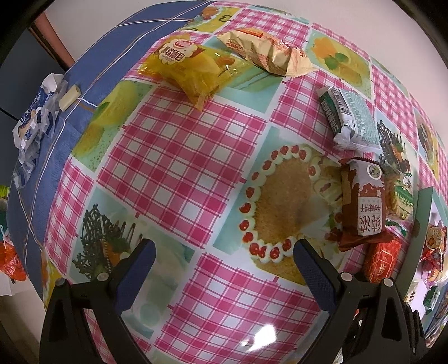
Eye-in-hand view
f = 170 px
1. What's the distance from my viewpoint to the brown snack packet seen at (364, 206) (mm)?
104
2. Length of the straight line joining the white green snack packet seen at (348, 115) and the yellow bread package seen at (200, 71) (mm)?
133
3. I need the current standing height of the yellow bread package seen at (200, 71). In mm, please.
48
